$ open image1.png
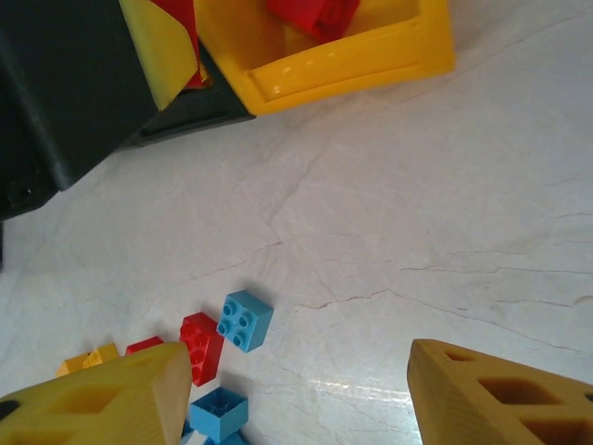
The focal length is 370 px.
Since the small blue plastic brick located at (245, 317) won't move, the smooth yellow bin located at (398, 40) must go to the left in the image to meet it.
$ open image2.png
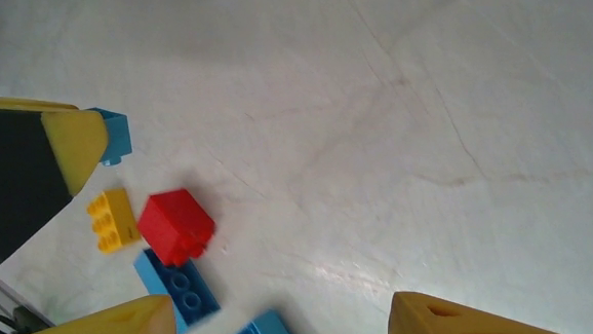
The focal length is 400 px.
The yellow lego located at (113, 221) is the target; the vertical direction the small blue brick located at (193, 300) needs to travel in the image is up.
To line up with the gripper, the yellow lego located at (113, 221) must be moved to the right in this image.
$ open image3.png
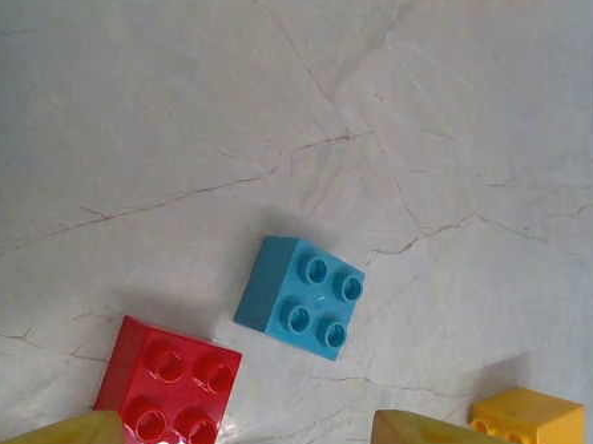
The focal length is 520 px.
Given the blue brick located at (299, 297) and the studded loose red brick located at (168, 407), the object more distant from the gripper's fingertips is the blue brick.
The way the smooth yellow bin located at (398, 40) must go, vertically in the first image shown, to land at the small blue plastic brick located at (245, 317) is down.
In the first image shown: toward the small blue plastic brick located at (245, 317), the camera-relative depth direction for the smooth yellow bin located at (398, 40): farther
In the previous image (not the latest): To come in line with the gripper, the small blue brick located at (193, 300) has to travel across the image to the right.
